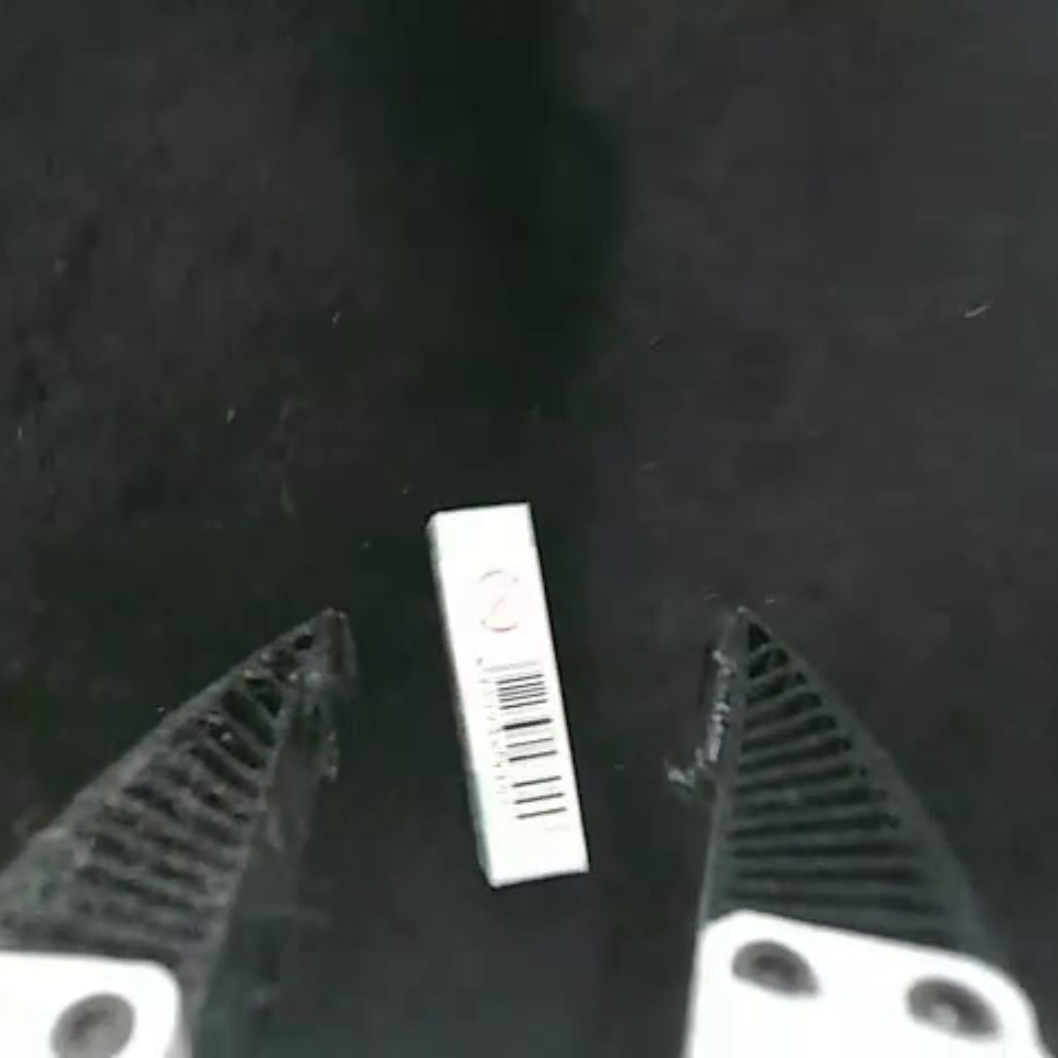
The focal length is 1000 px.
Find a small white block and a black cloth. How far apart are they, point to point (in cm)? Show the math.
Small white block: pixel (505, 695), depth ≈ 16.6 cm
Black cloth: pixel (84, 265), depth ≈ 17.9 cm
Gap in the image plane ≈ 10.5 cm
Depth gap = 17.9 - 16.6 = 1.3 cm
Distance = √(gap in the image plane² + depth gap²) = √(10.5² + 1.3²) = 10.6 cm
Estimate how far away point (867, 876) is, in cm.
8.8
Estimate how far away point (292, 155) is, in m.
0.18
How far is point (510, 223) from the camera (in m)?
0.18
